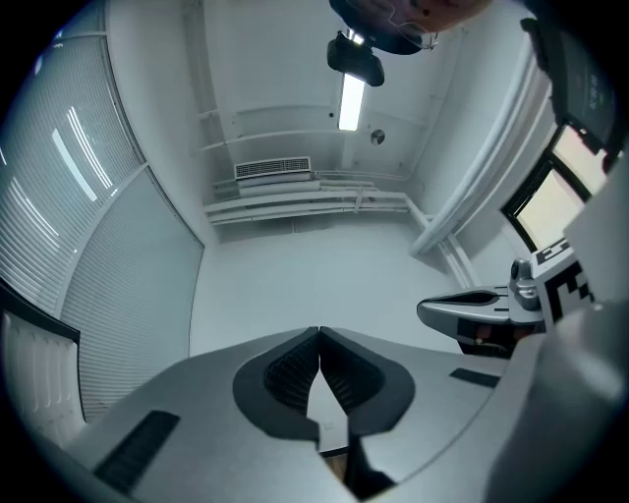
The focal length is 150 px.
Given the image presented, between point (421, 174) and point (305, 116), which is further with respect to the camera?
point (421, 174)

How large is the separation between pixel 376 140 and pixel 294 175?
1.058m

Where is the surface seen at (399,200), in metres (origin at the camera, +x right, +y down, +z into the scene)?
(1.298, -0.807, 2.109)

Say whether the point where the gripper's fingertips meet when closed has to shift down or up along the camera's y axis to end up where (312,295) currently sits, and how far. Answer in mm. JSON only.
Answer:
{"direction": "down", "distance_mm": 428}

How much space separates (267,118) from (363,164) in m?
1.510

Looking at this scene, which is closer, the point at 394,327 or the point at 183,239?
the point at 183,239

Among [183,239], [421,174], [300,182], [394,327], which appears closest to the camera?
[183,239]

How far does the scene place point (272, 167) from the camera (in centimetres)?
151.1

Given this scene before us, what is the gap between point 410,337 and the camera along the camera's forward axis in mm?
1369

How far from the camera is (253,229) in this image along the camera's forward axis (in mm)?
2083

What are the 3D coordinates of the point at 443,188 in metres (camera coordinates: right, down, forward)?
(1.792, -0.906, 1.636)

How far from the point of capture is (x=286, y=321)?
1.429m

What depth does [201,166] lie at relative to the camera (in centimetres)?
143.0

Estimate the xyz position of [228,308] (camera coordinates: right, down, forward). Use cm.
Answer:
(-97.8, 63.2, 143.9)

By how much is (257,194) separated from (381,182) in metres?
1.896

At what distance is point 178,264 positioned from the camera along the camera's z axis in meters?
1.056

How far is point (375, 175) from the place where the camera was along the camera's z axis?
6.664 feet

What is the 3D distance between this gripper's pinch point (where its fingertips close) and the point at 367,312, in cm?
163.6

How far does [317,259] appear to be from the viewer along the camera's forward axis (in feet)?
6.108

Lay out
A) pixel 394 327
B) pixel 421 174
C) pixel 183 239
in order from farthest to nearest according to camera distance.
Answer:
pixel 421 174 > pixel 394 327 > pixel 183 239

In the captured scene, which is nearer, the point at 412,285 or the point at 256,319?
the point at 256,319

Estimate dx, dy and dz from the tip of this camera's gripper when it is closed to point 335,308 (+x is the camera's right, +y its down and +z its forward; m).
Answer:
(0.189, 0.564, 1.425)

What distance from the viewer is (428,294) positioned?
1658 mm

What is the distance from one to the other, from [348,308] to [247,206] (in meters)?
1.750

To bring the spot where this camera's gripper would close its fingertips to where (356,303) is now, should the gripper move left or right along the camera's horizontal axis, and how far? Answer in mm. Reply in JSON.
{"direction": "right", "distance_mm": 426}

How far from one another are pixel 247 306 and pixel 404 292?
1.861 metres

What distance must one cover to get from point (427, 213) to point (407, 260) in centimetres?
86.4
